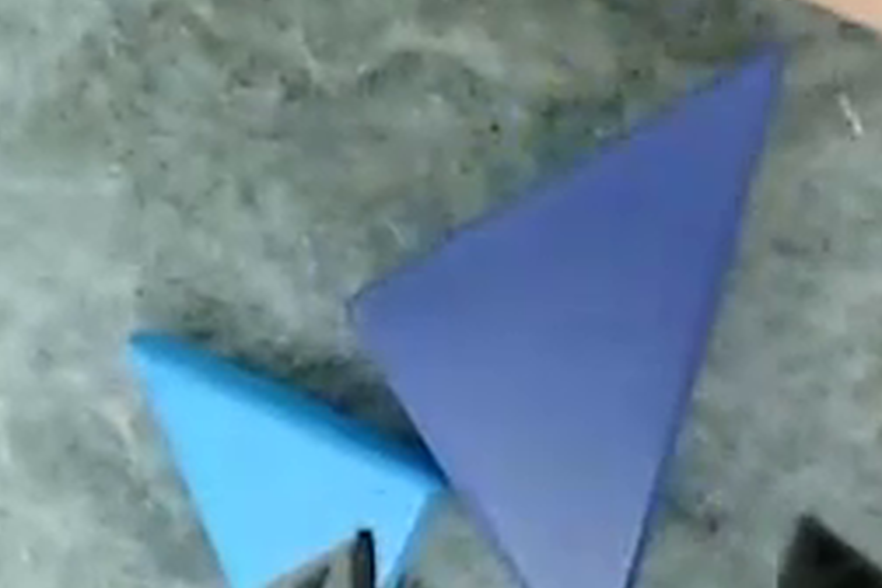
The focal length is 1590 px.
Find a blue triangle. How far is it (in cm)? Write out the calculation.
Position in the image: (540, 344)
Edges: (378, 282), (693, 376)
Span in pixels = sqrt((693 - 378)**2 + (376 - 282)**2) = 329 px
Real span ~ 2.9 cm
Distance = focal length * real span / span in pixels = 1590 * 2.9 / 329 = 14.0 cm
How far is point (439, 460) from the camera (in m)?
0.146
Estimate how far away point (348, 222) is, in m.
0.152
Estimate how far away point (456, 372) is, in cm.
14.3
